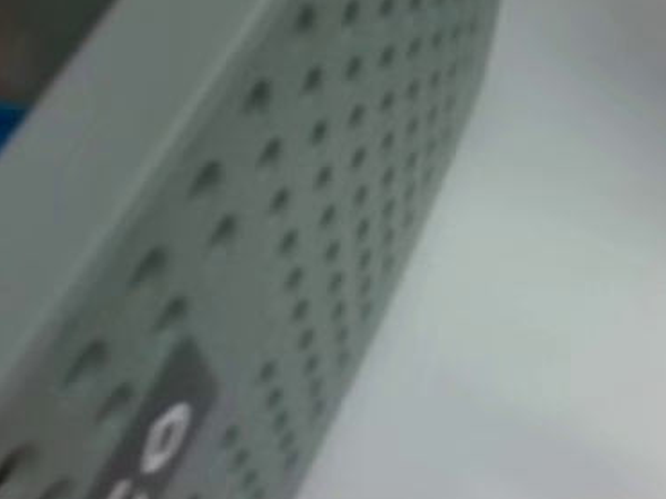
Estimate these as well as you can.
Tell me the distance between the camera and the point at (268, 237).
[1] 19.5 cm [2] 5.5 cm [3] 8.3 cm [4] 12.7 cm
[4]
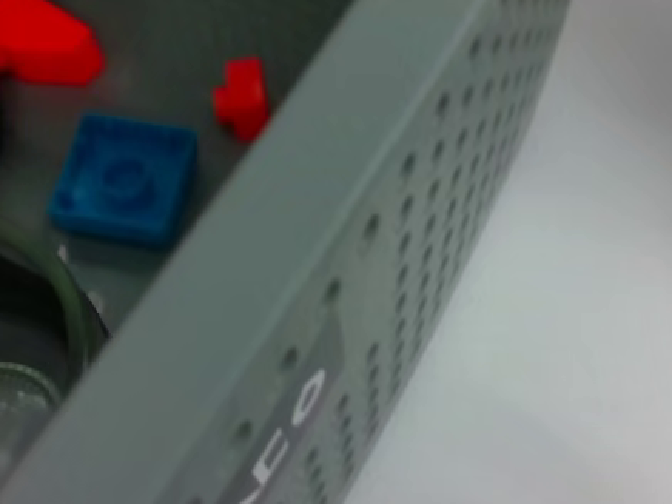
Tell me the distance between the camera and the point at (313, 26).
[1] 57.1 cm [2] 116.4 cm [3] 28.0 cm
[3]
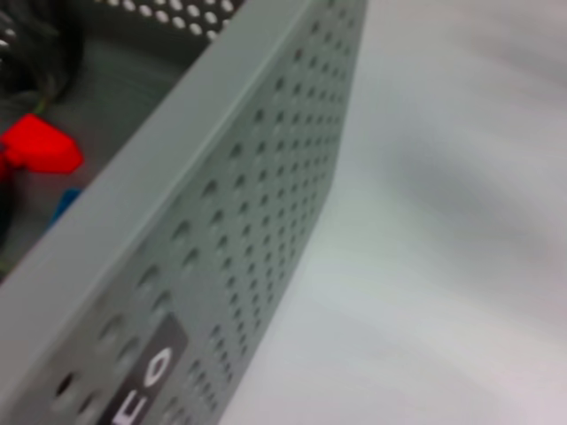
Tell me the distance between the camera and the point at (486, 370).
[1] 40.4 cm [2] 21.4 cm [3] 76.1 cm [4] 11.4 cm
[2]
